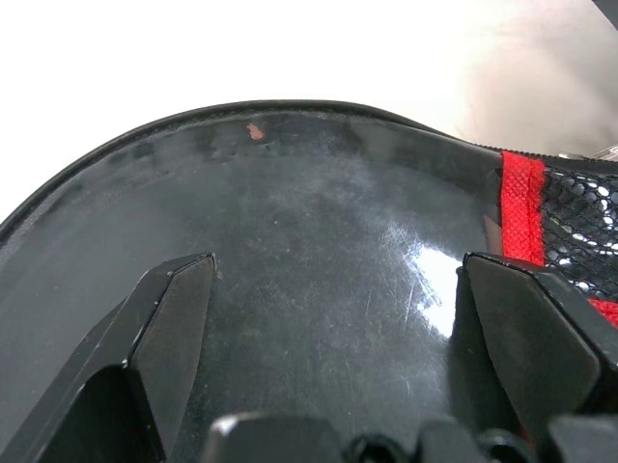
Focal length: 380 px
Work out how far the surface at (68, 253) is from the camera's viewpoint. Report lengths in mm. Number only.
=> 108
How far off is the surface at (77, 224) from whoever took this picture in mm? Number only.
=> 113
please estimate depth for the surface at (580, 252)
Report lengths in mm. Number only.
=> 102
Looking at this photo, what's the depth of the surface at (260, 222) in mm? Number only.
=> 114
How far does the surface at (263, 369) lie from the point of view of this shot in mm? Number only.
=> 93
is the camera less than 240 mm away from the surface at (440, 364)
=> yep
How much distance separates the camera from the surface at (79, 406) in mm? Number only.
=> 54
